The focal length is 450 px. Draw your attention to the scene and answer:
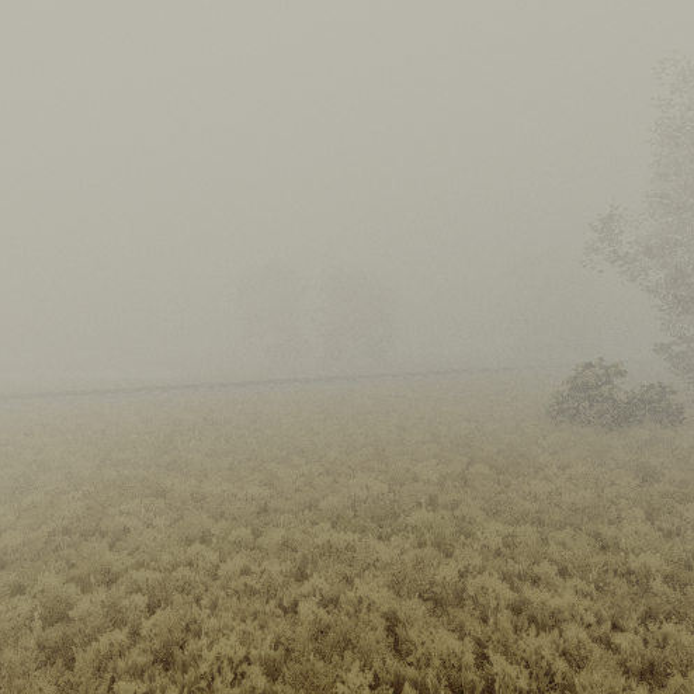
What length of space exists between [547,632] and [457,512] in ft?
12.8

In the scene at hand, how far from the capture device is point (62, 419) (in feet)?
69.7

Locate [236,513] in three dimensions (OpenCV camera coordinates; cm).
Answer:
(-265, 395, 1072)

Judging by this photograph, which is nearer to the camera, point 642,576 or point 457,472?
point 642,576

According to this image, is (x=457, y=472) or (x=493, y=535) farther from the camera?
(x=457, y=472)

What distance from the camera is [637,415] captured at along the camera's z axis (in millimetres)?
22200

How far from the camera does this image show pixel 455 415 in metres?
22.7

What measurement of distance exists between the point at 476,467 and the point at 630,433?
849 centimetres

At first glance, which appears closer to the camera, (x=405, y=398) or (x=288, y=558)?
(x=288, y=558)

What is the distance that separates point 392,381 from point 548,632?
107 feet

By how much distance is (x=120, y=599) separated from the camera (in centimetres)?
724

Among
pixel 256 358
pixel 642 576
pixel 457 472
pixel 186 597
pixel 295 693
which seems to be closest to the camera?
pixel 295 693

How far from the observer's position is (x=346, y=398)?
29.5 meters

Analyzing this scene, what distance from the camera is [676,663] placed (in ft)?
21.4

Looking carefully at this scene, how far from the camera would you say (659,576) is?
25.9 ft

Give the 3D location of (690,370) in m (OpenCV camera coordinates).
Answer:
(18.46, 1.21, 25.95)

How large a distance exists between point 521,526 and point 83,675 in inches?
325

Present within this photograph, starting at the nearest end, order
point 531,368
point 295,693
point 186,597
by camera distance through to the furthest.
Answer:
point 295,693, point 186,597, point 531,368

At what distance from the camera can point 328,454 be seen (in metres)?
15.7
